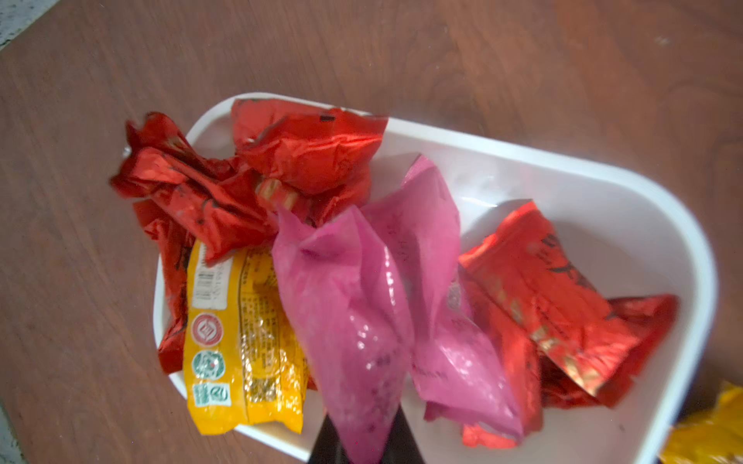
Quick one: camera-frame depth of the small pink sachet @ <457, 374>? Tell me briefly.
The small pink sachet @ <457, 374> sits 4.6 inches from the camera.
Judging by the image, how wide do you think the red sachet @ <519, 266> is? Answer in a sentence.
To fit around the red sachet @ <519, 266>, the fingers should spread 1.5 inches.
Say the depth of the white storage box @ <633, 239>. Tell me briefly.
The white storage box @ <633, 239> sits 5.3 inches from the camera.
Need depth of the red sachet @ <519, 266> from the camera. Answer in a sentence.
From the look of it, the red sachet @ <519, 266> is 5.7 inches from the camera.
